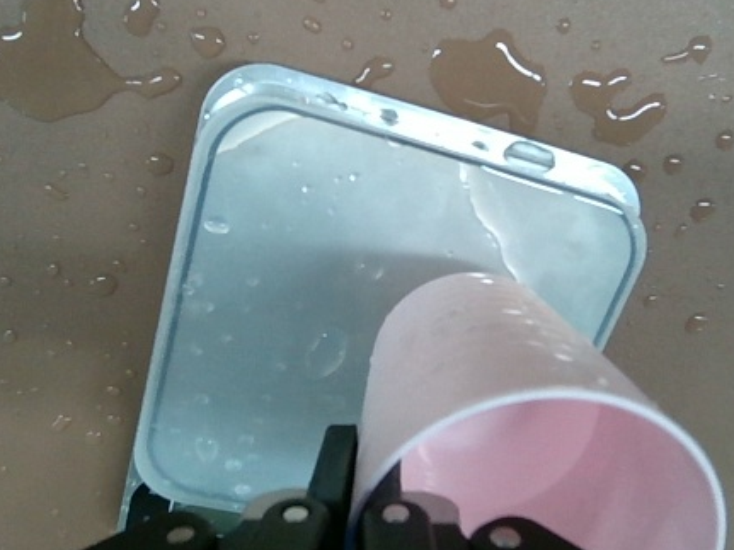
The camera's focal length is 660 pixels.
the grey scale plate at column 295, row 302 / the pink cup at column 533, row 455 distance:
8.4 centimeters
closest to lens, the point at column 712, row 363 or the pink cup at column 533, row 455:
the pink cup at column 533, row 455
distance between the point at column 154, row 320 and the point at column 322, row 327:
7.6 centimeters
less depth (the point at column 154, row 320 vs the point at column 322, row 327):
the point at column 322, row 327
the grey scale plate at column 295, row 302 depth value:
20.6 centimeters
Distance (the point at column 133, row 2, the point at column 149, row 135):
4.2 centimeters
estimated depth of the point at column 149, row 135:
22.2 centimeters
